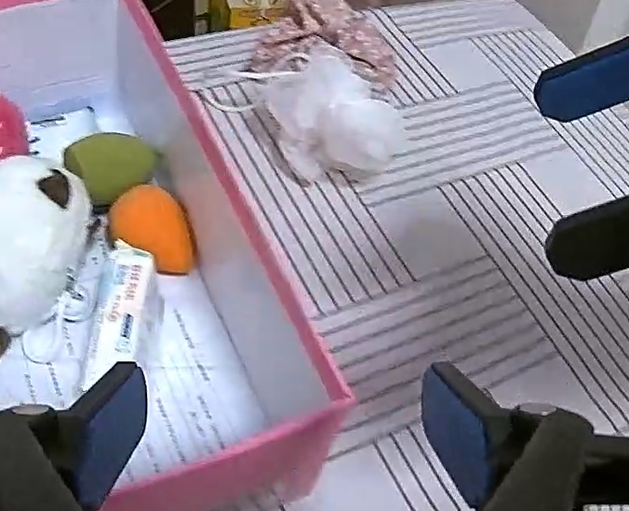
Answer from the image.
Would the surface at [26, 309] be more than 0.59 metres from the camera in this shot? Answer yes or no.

No.

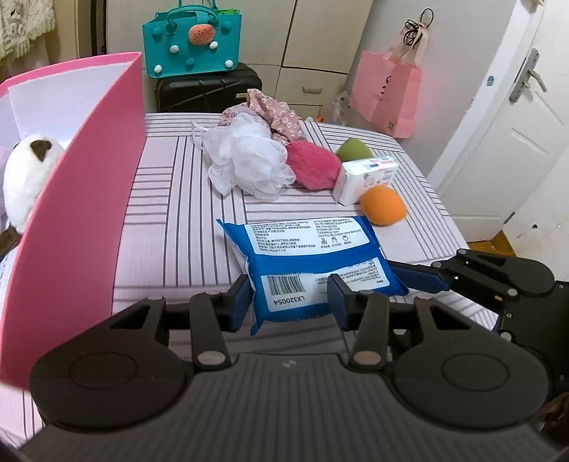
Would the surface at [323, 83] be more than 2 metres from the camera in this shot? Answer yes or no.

No.

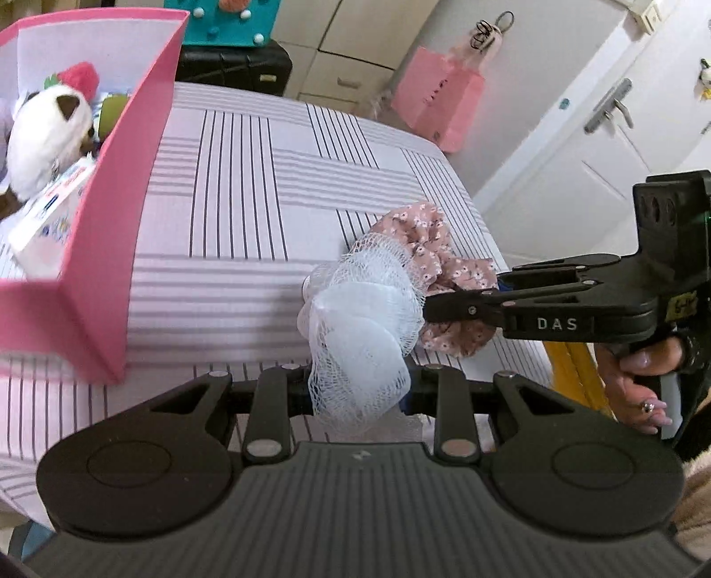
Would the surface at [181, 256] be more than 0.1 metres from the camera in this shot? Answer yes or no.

Yes.

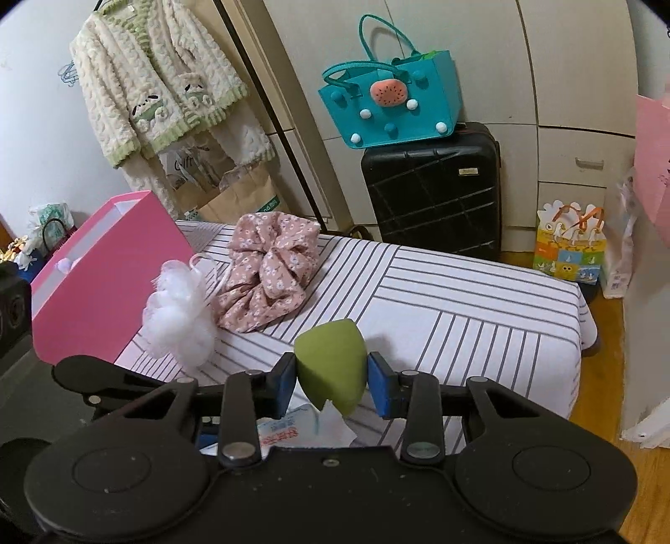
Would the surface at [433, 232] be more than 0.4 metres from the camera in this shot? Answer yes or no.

Yes.

